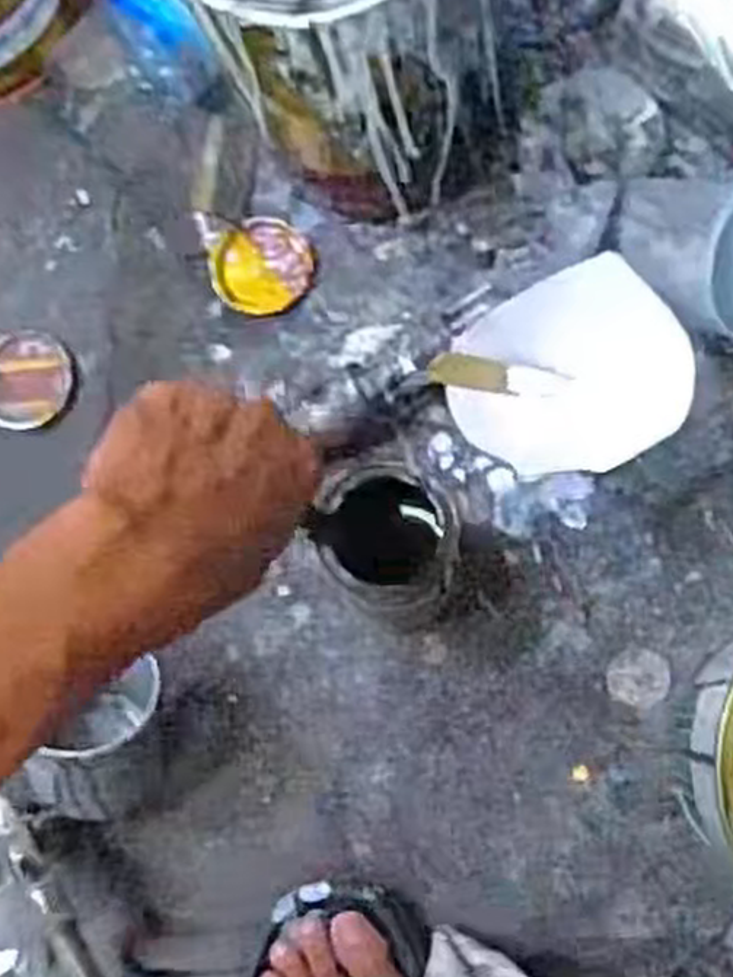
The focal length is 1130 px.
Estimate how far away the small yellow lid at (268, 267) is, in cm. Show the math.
Opposite edges: (207, 267), (317, 267)
Real span: about 7.0 cm
Span in the image = 317 - 207 = 110 px
Distance from the camera = focal length * real span / span in the image = 1130 * 7.0 / 110 = 71.9 cm
